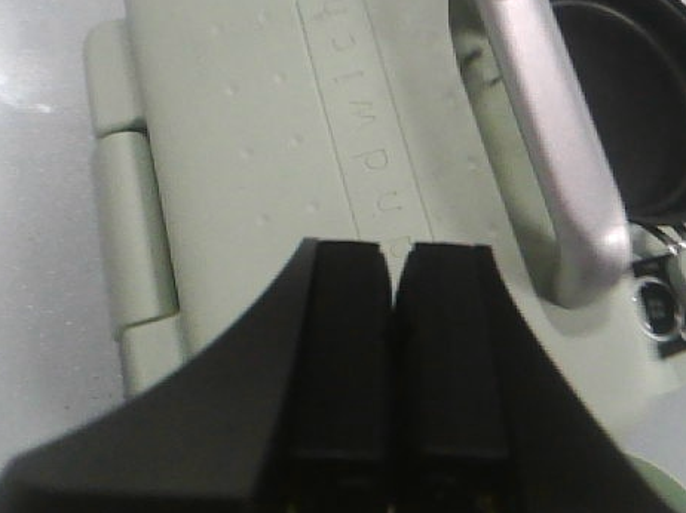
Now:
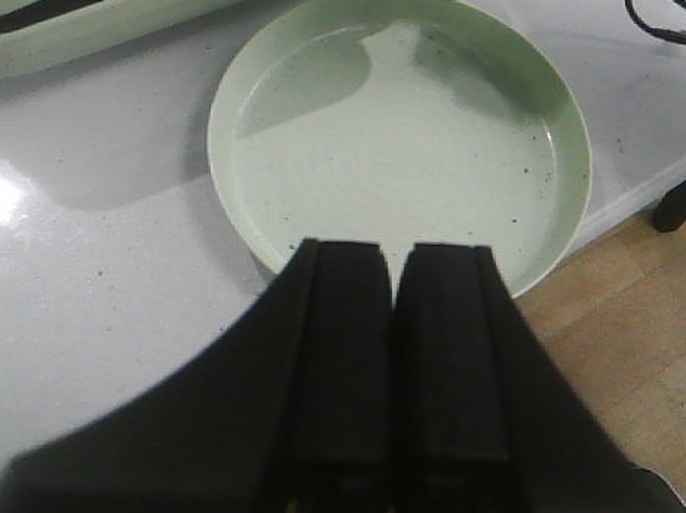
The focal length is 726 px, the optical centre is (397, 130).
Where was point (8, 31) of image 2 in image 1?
out of view
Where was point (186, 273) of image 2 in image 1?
out of view
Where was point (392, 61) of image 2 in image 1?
out of view
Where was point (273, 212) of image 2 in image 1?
out of view
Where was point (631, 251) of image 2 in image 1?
hidden
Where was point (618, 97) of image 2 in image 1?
out of view
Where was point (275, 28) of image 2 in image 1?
hidden
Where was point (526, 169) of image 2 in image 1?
out of view
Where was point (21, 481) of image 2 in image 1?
on the gripper
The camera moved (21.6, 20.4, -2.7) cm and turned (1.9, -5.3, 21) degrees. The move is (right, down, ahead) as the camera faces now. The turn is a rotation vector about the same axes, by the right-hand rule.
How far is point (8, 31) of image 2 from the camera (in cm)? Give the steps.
Same point in image 1: out of view, so can't triangulate
Depth by eye ≈ 30.4 cm
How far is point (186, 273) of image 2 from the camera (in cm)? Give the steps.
Same point in image 1: out of view, so can't triangulate
Depth by eye ≈ 32.1 cm
